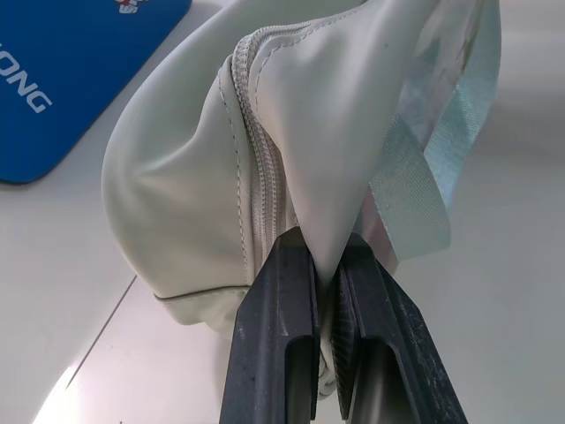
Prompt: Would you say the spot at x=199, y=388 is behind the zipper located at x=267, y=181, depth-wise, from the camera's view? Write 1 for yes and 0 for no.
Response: 1

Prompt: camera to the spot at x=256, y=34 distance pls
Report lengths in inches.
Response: Approximately 3.6 in.

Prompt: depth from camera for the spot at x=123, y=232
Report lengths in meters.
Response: Somewhere near 0.113 m.

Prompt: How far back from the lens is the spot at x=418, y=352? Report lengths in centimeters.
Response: Somewhere near 6.0 cm.

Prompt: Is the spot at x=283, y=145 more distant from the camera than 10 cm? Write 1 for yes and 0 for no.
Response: 0

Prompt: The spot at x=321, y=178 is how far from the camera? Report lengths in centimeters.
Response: Somewhere near 7.2 cm.

